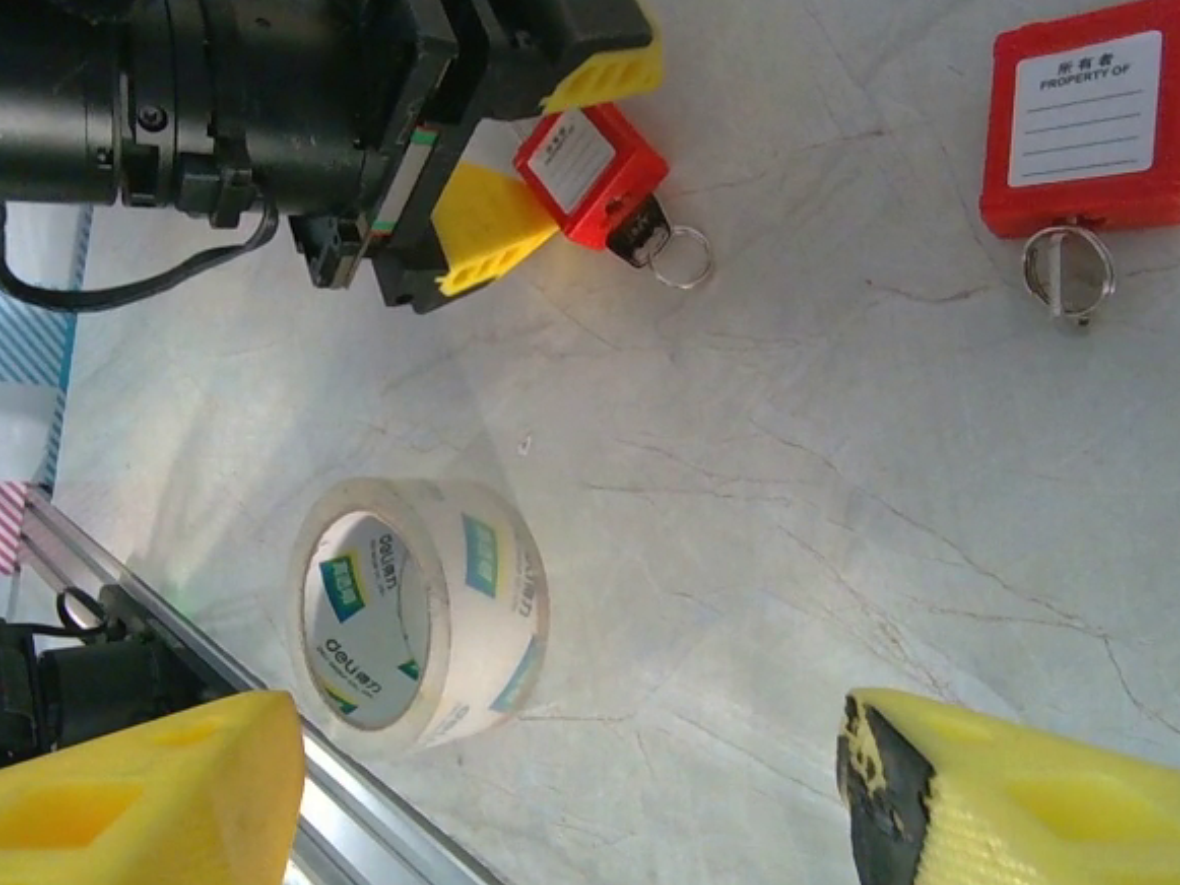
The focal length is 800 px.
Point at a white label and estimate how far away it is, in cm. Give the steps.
Location: (1093, 114)
Opposite edges: (1081, 178), (1089, 46)
Size in pixels = √((1089 - 1081)² + (178 - 46)²) = 132 px
True size ≈ 2.9 cm
Depth = focal length × true size / size in pixels = 800 × 2.9 / 132 = 17.6 cm
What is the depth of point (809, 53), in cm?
24.1
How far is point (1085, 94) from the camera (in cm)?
17.5
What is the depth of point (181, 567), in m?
0.493
